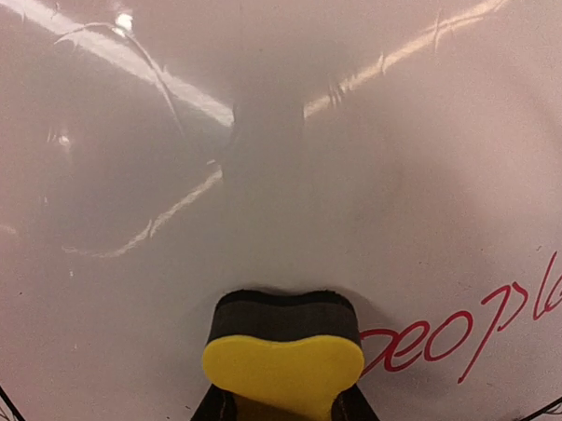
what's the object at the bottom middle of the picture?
it's a yellow and black whiteboard eraser.
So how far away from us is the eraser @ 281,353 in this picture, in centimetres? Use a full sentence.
The range from the camera to the eraser @ 281,353 is 6.6 centimetres.
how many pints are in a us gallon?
there are 8 pints in a us gallon.
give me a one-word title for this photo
erasing
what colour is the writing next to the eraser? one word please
red
